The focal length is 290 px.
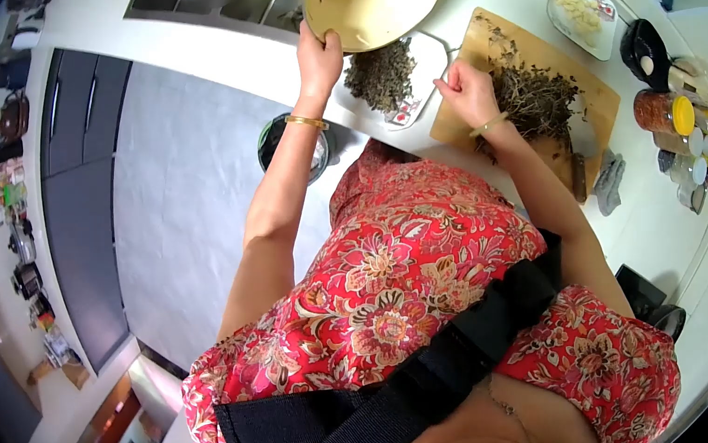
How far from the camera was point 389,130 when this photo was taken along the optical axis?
19.72 inches

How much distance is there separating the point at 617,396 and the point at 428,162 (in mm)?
403

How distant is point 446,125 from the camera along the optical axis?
49.3 centimetres

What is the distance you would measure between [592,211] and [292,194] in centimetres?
70.1

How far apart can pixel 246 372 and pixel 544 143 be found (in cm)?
62.2

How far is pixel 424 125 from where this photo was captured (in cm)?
51.1

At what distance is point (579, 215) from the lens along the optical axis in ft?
0.898

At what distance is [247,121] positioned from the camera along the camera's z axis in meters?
1.332

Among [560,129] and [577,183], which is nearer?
[560,129]

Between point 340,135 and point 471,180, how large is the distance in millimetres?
1003

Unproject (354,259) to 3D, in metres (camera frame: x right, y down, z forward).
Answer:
(0.000, 0.025, 0.190)

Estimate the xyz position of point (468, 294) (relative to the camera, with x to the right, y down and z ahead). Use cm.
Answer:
(7.0, 4.6, 16.4)

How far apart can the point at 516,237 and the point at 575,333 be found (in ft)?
0.275

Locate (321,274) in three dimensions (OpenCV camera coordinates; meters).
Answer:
(-0.021, 0.034, 0.184)

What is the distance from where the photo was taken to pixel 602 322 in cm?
12.4

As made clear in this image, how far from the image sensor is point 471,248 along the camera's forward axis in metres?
0.185

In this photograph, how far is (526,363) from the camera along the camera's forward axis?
0.413 ft

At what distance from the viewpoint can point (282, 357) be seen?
0.499ft

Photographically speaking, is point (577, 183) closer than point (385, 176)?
No

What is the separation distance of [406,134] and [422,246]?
37.6 centimetres
